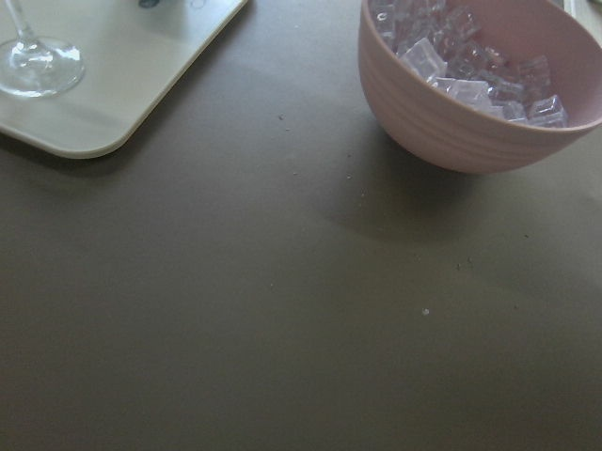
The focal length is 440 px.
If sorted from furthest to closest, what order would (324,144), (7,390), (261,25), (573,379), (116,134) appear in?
1. (261,25)
2. (324,144)
3. (116,134)
4. (573,379)
5. (7,390)

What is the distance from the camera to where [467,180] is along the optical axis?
365mm

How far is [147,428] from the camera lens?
0.223 m

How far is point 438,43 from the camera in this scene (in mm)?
364

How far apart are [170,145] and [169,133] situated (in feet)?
0.046

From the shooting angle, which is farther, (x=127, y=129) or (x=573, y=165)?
(x=573, y=165)

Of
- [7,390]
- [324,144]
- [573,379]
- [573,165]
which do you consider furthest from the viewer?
[573,165]

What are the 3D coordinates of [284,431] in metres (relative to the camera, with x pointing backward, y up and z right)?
(-0.231, -0.108, -0.009)

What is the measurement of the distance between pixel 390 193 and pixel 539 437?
0.188m

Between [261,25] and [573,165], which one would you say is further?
[261,25]

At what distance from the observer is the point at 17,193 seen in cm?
29.8

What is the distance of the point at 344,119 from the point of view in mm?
391

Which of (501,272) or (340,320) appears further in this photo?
(501,272)

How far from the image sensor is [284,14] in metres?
0.491

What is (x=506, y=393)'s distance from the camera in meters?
0.259

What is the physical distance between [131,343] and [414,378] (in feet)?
0.540

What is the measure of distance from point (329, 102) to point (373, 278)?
0.608 feet

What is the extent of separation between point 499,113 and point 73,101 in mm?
332

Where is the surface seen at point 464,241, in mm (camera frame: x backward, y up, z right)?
(-325, -10, 121)

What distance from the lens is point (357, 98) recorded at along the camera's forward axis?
1.350 ft

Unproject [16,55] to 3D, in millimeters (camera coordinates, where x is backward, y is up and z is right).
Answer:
(-352, 140, -231)

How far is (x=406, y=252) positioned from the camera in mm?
313

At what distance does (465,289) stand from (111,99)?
1.023ft
